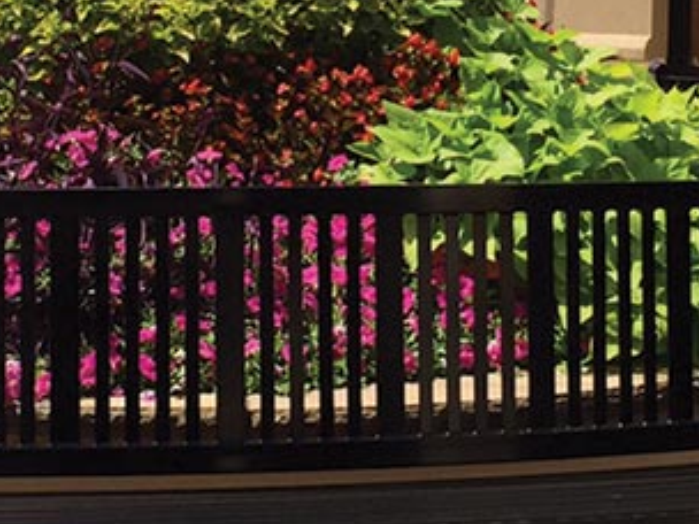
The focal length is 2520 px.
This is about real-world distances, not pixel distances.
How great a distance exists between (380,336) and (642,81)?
213 centimetres

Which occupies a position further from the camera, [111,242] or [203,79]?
[203,79]

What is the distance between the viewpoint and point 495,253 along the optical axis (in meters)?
5.44

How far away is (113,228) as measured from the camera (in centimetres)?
524

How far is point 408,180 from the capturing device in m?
5.94

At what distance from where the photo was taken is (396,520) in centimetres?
437

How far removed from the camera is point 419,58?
6579 millimetres

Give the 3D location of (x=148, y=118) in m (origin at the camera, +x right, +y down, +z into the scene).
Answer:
(-0.50, -0.36, 6.34)

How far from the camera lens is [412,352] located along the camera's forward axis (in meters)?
5.21

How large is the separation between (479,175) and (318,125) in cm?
78

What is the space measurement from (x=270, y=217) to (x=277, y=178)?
1.59m

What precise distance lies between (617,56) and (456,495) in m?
8.63

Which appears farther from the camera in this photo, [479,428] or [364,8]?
[364,8]

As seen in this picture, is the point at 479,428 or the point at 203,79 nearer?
the point at 479,428

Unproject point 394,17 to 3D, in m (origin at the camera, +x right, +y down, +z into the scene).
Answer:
(0.12, -0.64, 6.63)

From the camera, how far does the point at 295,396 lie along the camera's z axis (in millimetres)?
4716

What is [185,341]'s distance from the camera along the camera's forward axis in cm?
474

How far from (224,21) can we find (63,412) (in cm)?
196

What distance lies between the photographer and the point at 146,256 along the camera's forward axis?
18.2ft

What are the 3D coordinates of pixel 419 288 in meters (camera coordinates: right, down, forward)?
(0.13, 0.05, 4.76)

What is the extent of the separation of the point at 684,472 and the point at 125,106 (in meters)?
2.13
